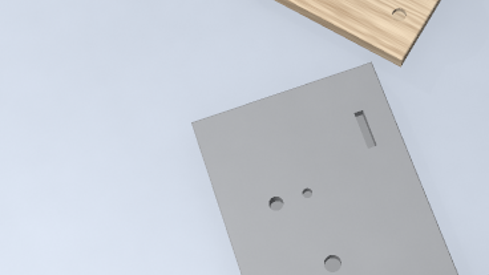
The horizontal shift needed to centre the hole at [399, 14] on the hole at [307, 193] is 3.7 inches.
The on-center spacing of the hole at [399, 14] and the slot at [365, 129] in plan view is 2.3 inches.
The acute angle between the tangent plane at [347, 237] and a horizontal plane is 0°.
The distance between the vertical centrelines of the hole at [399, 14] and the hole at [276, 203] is 4.1 inches.
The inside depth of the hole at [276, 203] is 0.3 inches.
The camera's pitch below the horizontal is 71°.
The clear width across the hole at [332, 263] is 0.3 inches.
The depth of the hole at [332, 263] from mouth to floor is 0.3 inches.
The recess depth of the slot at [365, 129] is 0.2 inches.
